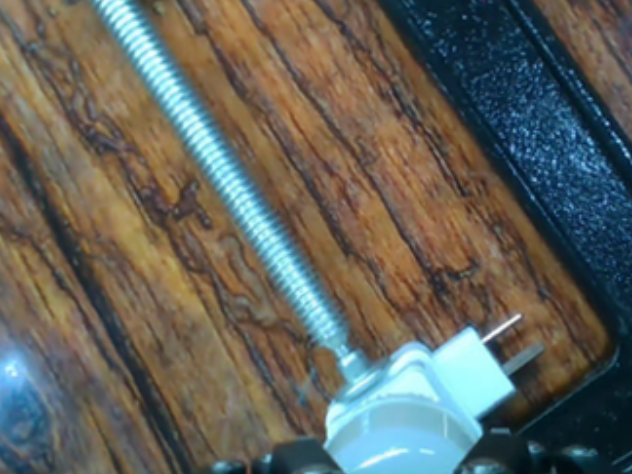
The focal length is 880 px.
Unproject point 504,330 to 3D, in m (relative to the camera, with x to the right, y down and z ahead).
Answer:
(0.069, 0.035, 0.321)

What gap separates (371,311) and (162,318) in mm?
79

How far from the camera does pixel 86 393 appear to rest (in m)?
0.35

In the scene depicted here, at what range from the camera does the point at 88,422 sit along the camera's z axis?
35.1 centimetres

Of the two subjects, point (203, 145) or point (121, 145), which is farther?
point (121, 145)

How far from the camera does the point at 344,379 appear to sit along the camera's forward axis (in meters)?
0.34

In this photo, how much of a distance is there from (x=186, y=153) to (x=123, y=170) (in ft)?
0.08

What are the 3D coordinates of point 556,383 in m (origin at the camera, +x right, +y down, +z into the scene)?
(0.090, 0.055, 0.325)

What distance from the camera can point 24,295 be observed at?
35.2 centimetres

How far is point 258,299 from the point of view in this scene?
340 mm

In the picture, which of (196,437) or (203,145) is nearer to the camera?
(203,145)

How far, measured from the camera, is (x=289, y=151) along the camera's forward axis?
1.100 feet

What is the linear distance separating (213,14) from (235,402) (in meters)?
0.15

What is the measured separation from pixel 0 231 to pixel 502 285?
19.1 cm

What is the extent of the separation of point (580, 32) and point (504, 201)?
0.07 m

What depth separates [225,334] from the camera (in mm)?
343

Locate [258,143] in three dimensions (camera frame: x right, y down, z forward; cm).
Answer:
(-2.2, -3.5, 33.7)

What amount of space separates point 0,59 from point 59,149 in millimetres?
41

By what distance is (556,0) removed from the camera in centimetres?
31.7

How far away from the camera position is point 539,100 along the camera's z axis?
308 millimetres
